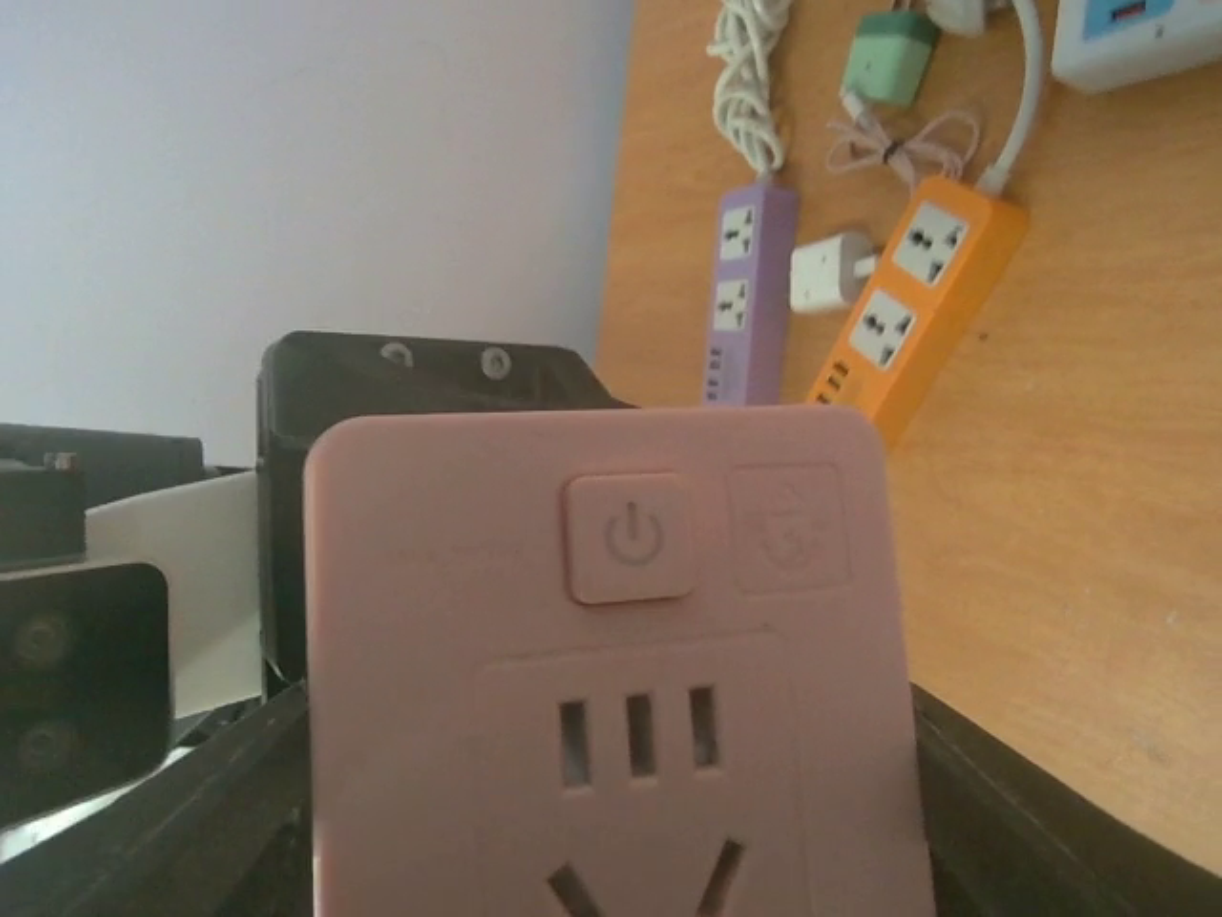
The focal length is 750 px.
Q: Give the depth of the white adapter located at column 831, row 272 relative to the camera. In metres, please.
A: About 0.444 m.
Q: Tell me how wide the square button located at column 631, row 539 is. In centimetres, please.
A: I'd say 1.2 cm.
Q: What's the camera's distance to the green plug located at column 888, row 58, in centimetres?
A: Close to 41.0 cm.
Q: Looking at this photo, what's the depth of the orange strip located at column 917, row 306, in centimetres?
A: About 38.6 cm from the camera.
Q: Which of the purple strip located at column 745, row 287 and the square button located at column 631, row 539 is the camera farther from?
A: The more distant is the purple strip.
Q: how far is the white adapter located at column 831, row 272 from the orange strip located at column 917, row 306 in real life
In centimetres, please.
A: roughly 7.1 cm
